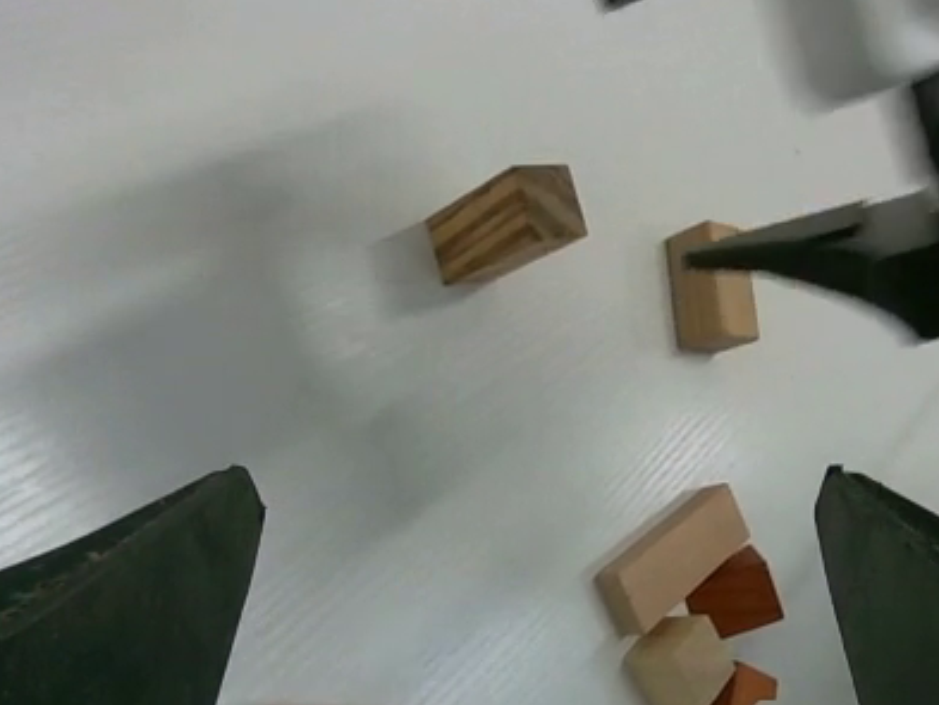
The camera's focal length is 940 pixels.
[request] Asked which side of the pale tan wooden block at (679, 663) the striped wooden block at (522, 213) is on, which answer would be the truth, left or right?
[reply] Left
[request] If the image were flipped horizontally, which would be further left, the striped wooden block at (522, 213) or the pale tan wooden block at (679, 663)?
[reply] The pale tan wooden block
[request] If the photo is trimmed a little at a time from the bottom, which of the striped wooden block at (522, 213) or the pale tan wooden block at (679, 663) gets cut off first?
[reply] The pale tan wooden block
